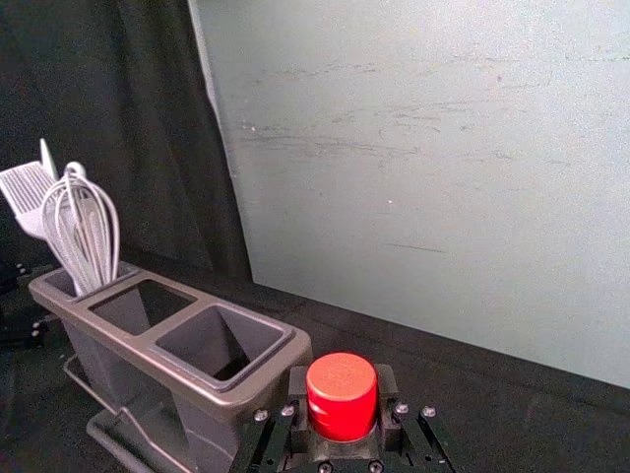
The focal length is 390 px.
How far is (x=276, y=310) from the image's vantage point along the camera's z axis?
517 mm

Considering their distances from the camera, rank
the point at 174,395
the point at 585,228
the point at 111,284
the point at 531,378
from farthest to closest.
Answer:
the point at 585,228 → the point at 531,378 → the point at 111,284 → the point at 174,395

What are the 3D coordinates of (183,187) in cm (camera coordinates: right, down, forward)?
(-31.1, -11.8, 92.1)

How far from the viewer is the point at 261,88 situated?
80.1 cm

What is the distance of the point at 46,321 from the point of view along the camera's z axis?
36.9 centimetres

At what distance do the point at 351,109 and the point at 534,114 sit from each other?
299 mm

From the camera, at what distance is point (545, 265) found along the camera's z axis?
633mm

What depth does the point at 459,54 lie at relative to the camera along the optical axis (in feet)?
1.899

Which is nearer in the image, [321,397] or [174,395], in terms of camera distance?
[321,397]

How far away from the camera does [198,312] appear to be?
23.0 cm

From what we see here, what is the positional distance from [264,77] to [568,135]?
1.810 feet

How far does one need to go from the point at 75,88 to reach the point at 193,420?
2.471ft

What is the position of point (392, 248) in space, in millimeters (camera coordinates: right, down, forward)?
(157, 23, 784)

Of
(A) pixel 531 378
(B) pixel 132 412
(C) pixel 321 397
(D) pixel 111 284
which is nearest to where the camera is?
(C) pixel 321 397

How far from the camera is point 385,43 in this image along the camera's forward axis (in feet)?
2.071

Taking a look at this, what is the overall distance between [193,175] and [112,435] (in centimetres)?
65.8

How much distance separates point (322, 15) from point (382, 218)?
0.381 metres

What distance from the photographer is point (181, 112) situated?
2.785ft

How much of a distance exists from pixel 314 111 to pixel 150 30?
37.5 cm

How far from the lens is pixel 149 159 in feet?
2.810

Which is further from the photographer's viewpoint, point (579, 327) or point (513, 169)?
point (579, 327)

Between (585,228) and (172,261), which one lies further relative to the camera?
(172,261)

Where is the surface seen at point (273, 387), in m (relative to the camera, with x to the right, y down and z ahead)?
(-0.019, 0.069, 0.178)
